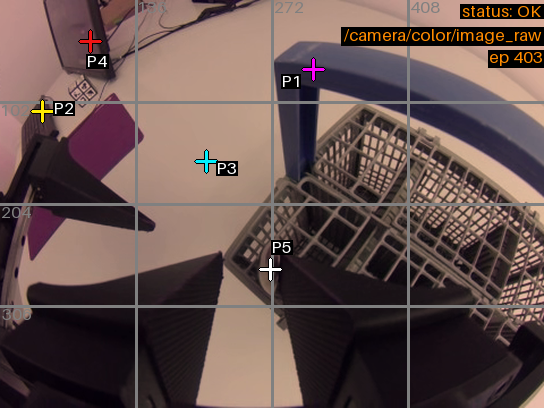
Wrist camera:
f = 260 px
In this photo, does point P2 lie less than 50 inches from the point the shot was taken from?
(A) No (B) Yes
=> (B) Yes
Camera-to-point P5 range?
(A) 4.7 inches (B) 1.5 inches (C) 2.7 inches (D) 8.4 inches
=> (A) 4.7 inches
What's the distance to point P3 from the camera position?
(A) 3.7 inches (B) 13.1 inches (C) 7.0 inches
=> (B) 13.1 inches
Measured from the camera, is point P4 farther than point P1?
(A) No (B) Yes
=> (B) Yes
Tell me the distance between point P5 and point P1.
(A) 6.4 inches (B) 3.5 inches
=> (B) 3.5 inches
